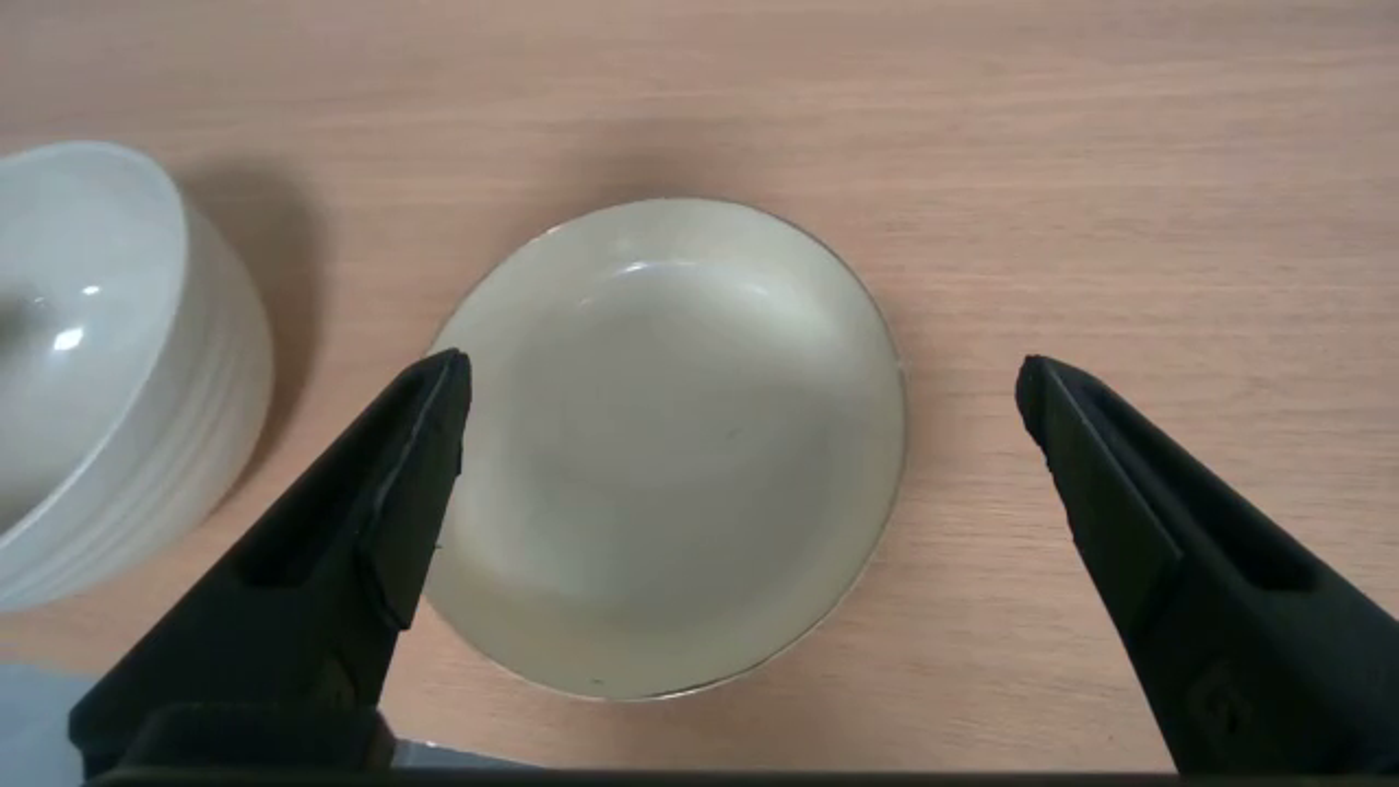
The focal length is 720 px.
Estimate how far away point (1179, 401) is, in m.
0.19
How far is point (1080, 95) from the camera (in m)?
0.23
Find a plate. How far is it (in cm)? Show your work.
Pixel: (665, 438)
Opposite edges: (660, 695), (674, 199)
Size in pixels = √((674 - 660)² + (695 - 199)²) = 496 px
True size ≈ 15.1 cm
Depth = focal length · true size / size in pixels = 720 · 15.1 / 496 = 21.9 cm
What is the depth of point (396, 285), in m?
0.29
